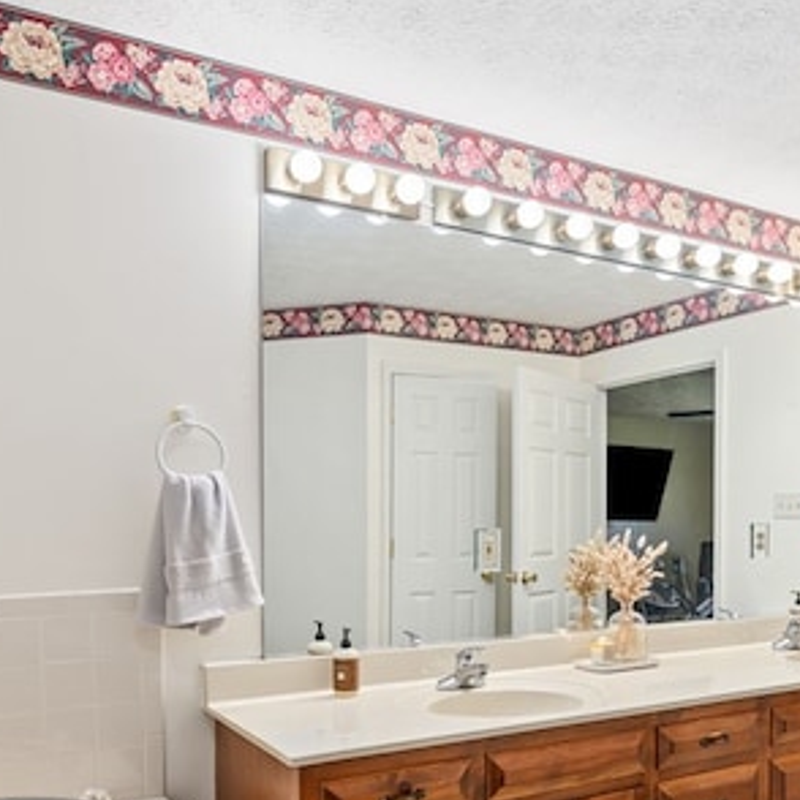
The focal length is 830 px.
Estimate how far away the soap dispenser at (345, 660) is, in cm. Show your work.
Opposite edges: (345, 626), (345, 694)
Actual size ≈ 18.8 cm
Apparent size = 694 - 626 = 68 px
Depth = focal length · actual size / apparent size = 830 · 18.8 / 68 = 229.5 cm
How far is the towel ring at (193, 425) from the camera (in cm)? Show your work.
Opposite edges: (155, 453), (228, 453)
Actual size ≈ 19.2 cm
Apparent size = 228 - 155 = 73 px
Depth = focal length · actual size / apparent size = 830 · 19.2 / 73 = 218.3 cm
